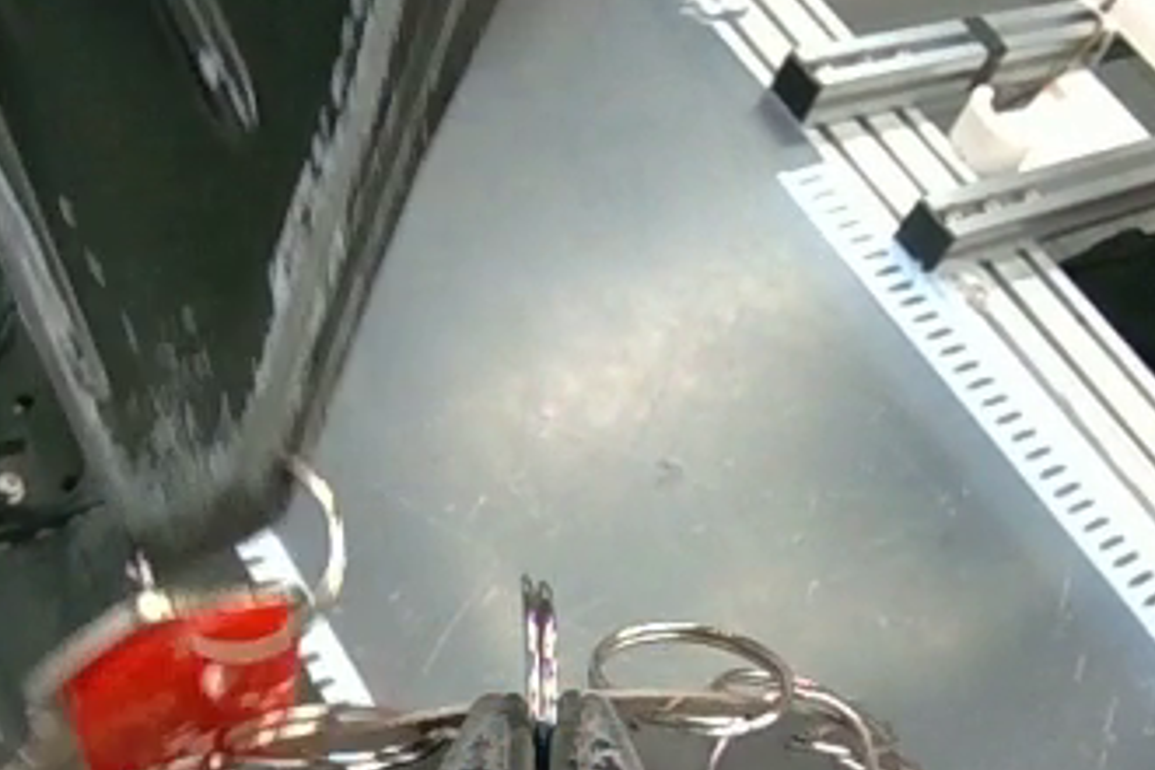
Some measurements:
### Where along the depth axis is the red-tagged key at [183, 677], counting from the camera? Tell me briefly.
The red-tagged key at [183, 677] sits 13.7 centimeters from the camera.

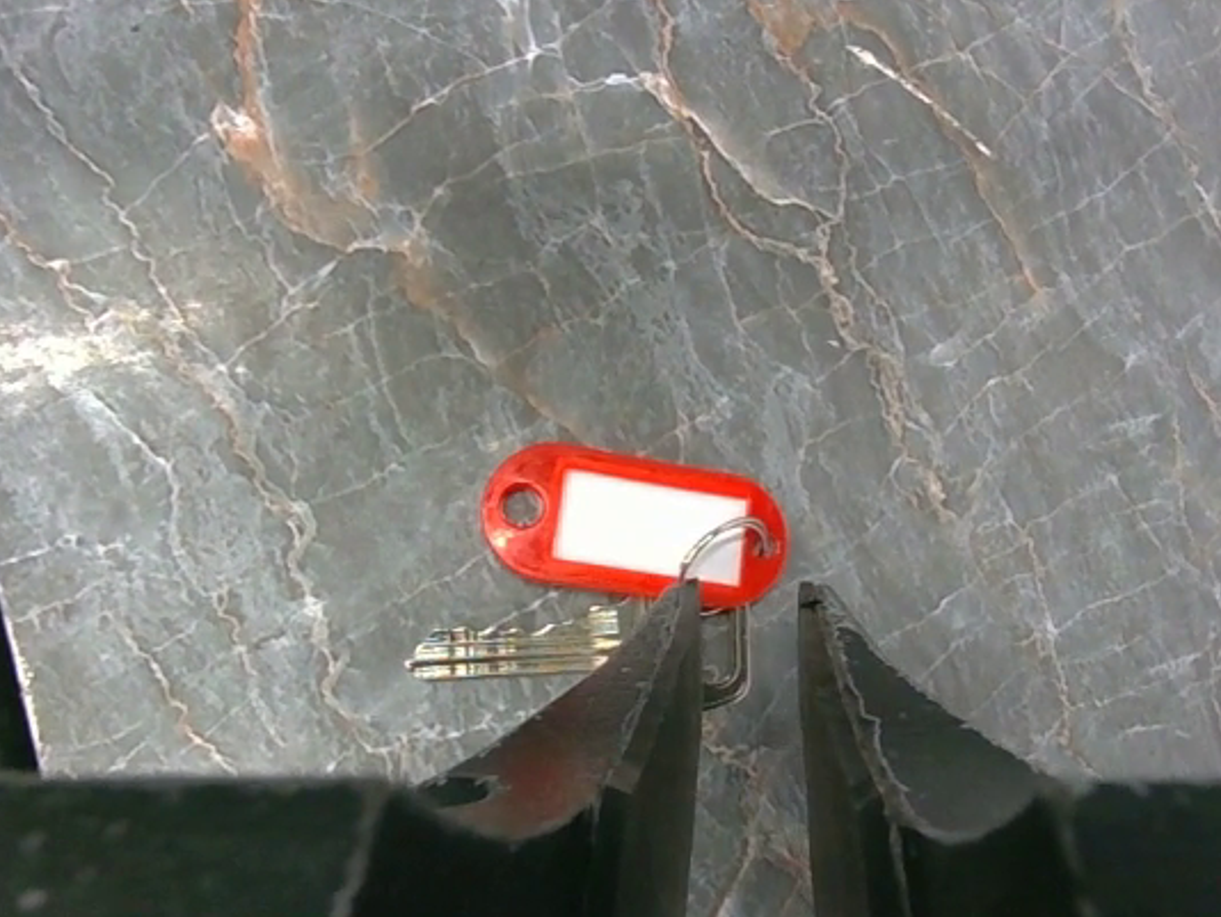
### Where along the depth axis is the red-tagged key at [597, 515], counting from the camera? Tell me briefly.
The red-tagged key at [597, 515] sits 15.4 centimeters from the camera.

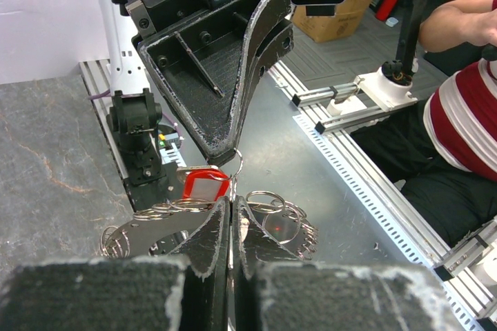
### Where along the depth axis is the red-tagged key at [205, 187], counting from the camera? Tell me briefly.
The red-tagged key at [205, 187] sits 14.6 centimeters from the camera.

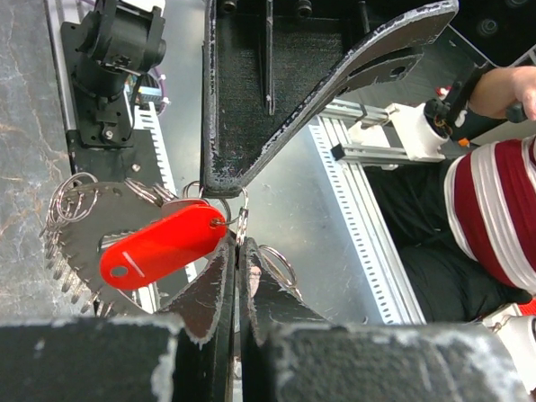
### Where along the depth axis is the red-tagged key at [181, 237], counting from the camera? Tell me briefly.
The red-tagged key at [181, 237] sits 14.6 centimeters from the camera.

